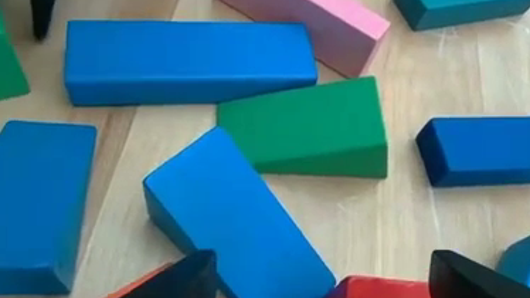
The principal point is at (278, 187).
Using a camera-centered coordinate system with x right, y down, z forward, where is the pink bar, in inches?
(0.3, -2.8, 7.1)
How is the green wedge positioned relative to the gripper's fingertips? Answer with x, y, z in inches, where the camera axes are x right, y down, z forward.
(-0.1, -1.5, 2.0)
